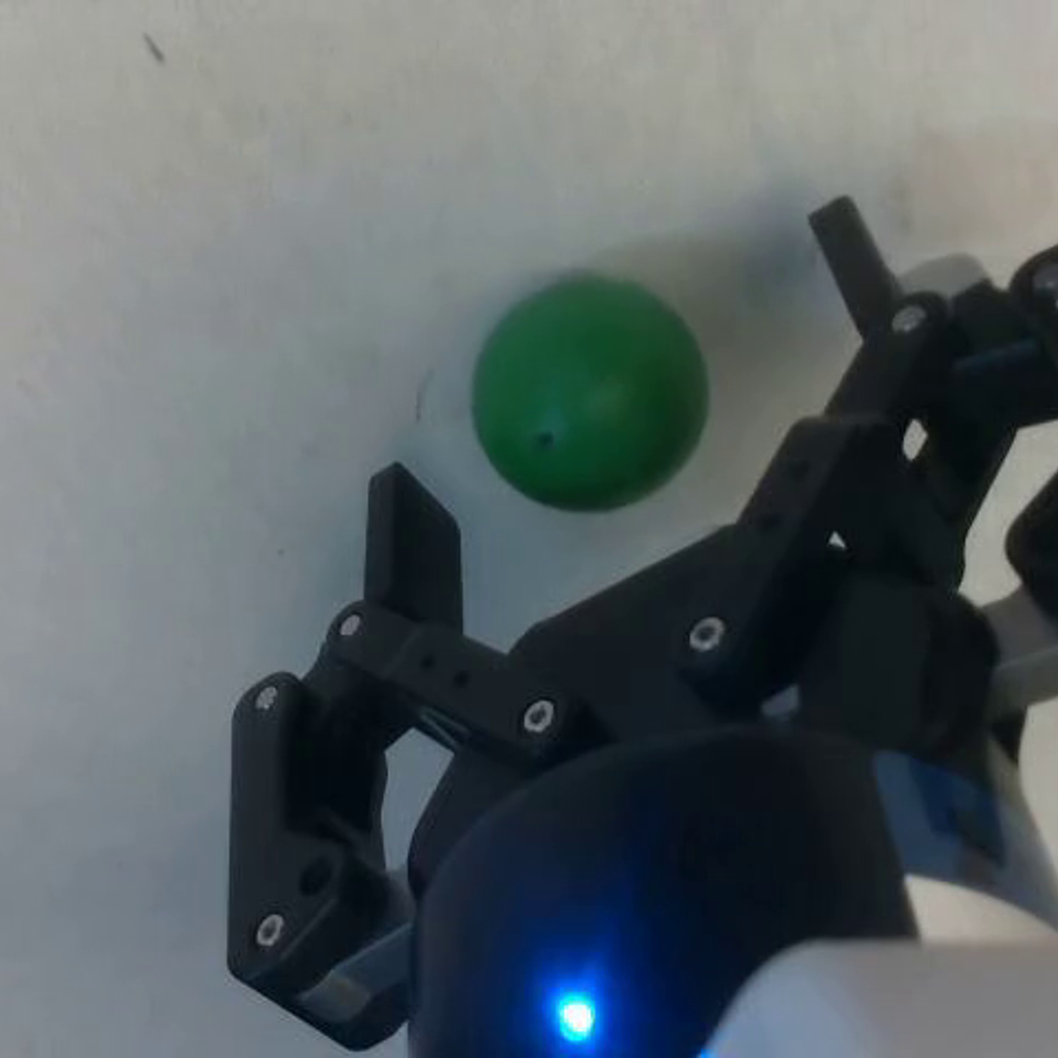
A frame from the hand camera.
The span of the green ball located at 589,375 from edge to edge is 42 millimeters.
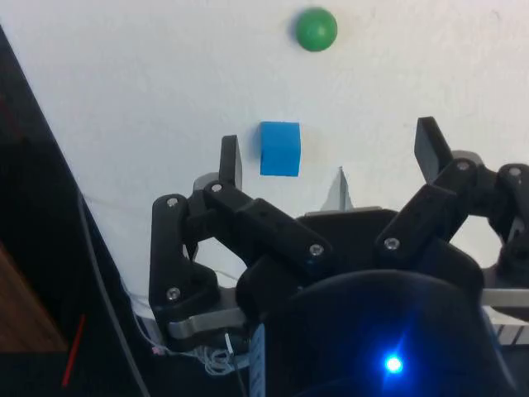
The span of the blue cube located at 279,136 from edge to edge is 47 millimeters.
